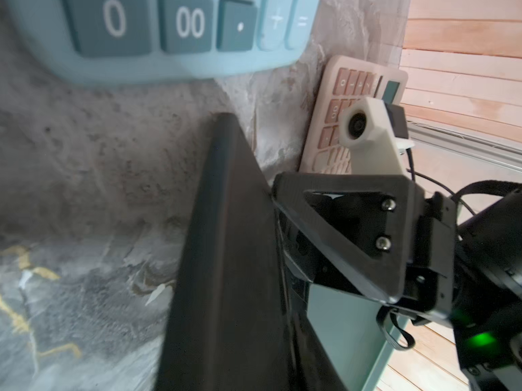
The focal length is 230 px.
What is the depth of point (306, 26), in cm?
10.0
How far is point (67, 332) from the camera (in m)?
0.09
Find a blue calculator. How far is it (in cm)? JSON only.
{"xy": [106, 34], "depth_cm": 5.3}
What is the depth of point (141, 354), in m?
0.13
